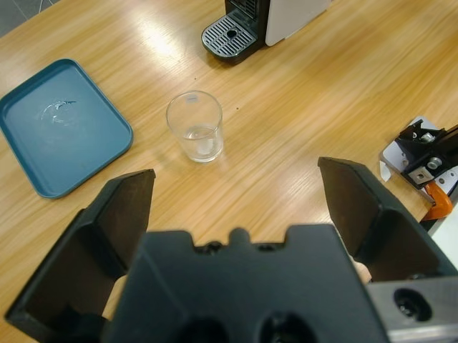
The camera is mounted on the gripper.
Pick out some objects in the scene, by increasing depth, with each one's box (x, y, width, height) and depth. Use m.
- orange handle clamp: [422, 182, 31, 39]; 0.303 m
- blue tray: [0, 59, 133, 139]; 0.357 m
- black coffee machine: [202, 0, 129, 64]; 0.372 m

